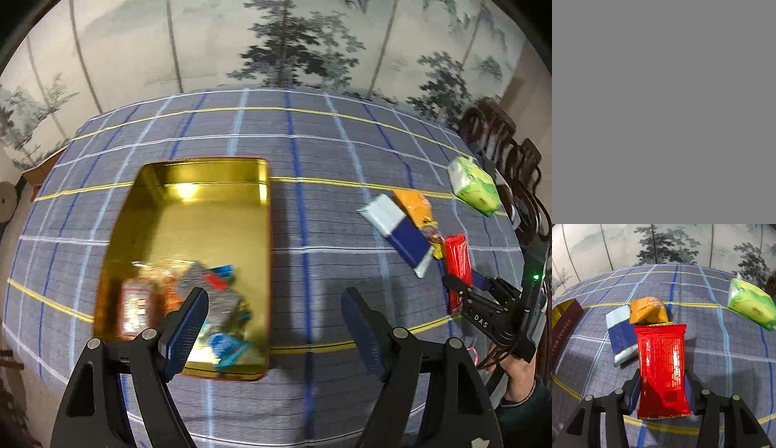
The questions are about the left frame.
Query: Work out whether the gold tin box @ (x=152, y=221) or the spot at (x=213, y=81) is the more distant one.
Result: the spot at (x=213, y=81)
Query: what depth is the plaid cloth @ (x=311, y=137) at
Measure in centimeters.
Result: 35 centimeters
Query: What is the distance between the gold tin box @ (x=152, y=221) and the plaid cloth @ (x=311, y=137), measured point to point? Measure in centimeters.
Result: 29 centimeters
